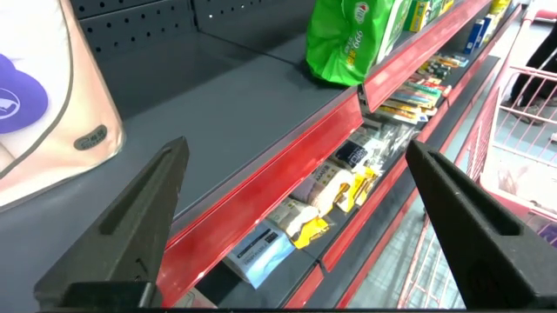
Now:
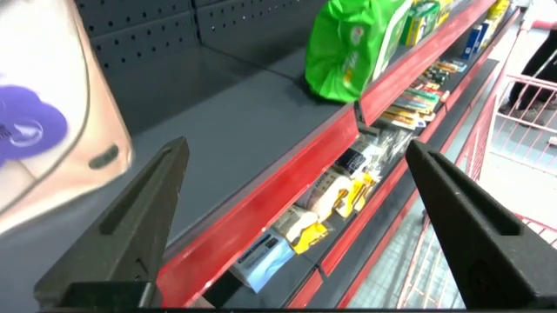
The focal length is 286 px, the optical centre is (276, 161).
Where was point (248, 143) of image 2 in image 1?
[246, 126]
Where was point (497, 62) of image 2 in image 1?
[498, 58]
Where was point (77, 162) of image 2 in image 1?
[61, 142]
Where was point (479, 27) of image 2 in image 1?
[482, 21]
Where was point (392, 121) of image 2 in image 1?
[393, 115]
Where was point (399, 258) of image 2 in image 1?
[399, 255]
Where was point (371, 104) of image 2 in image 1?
[375, 88]
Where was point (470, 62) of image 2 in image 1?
[472, 57]
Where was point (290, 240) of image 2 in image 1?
[290, 235]
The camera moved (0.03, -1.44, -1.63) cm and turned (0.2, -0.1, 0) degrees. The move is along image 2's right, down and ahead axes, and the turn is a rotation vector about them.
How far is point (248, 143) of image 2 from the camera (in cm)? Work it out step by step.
In image 1: (246, 126)
Lens distortion: small
With the camera's turn undone = (246, 126) rotated by (-0.2, 0.1, 0) degrees = (247, 127)
Shift in y = 127 - 143 = -16 px
Pixels from centre = 127 - 161 = -34 px
Depth = (focal length * move down - pixels from centre * move ahead) / shift = (286 * (-1.44) - (-34) * (-1.63)) / (-16) = (-411.84 - 55.42) / (-16) = -467.26 / (-16) = 29.2 cm
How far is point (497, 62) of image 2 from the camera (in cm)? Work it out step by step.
In image 1: (498, 58)
Lens distortion: small
With the camera's turn undone = (498, 58) rotated by (-0.2, 0.1, 0) degrees = (499, 59)
Shift in y = 59 - 62 = -3 px, too small to triangulate
Depth ≈ 213.1 cm
